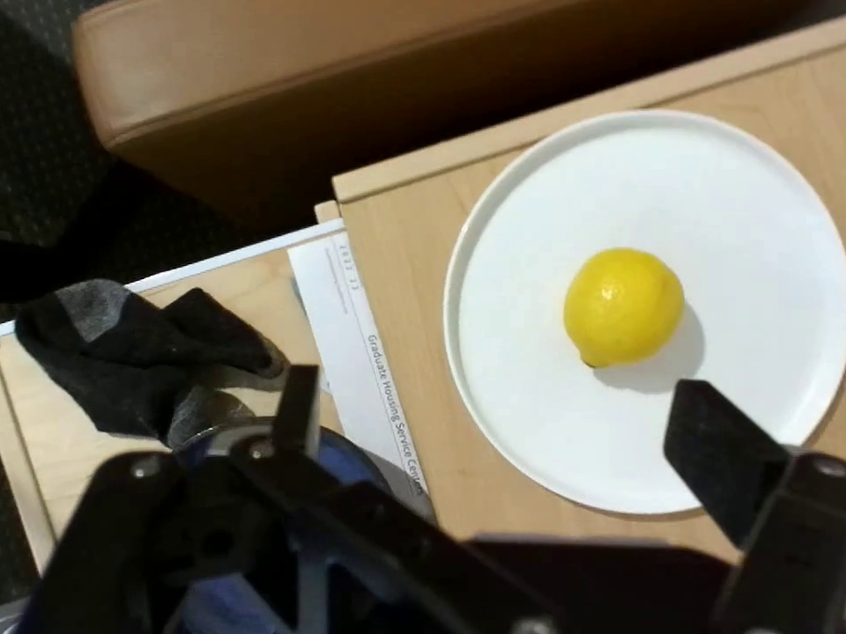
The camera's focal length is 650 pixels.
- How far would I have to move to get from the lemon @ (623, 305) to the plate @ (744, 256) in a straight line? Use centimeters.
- Approx. 12.0 centimeters
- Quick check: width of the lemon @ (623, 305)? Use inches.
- Approx. 2.7 inches
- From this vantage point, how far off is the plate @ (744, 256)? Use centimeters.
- Approx. 42.8 centimeters
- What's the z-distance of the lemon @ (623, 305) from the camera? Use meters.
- Approx. 0.373 meters
